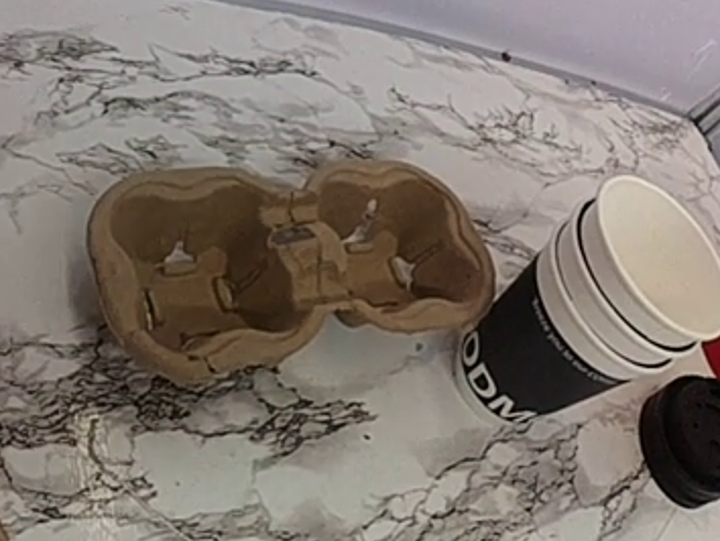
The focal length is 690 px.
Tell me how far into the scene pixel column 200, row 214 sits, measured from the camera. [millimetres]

roughly 331 millimetres

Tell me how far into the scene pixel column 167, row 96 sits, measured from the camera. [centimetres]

roughly 40.6 centimetres

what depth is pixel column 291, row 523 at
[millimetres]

roughly 300 millimetres

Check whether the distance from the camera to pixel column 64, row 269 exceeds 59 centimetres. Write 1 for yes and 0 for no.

0

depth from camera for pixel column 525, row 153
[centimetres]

roughly 54.4 centimetres

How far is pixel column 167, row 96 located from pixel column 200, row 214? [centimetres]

roughly 11.7 centimetres

